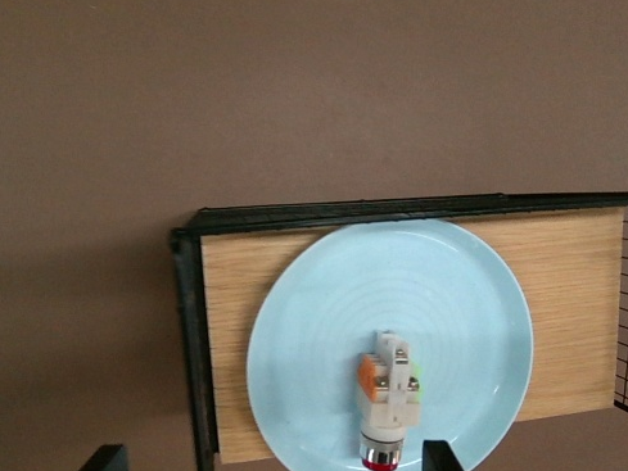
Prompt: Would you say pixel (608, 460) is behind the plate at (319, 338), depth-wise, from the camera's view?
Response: Yes.

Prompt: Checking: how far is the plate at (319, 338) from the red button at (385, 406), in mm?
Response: 57 mm.

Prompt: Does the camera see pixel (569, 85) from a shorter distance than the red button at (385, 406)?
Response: No.

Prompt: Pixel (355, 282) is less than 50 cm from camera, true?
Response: Yes.

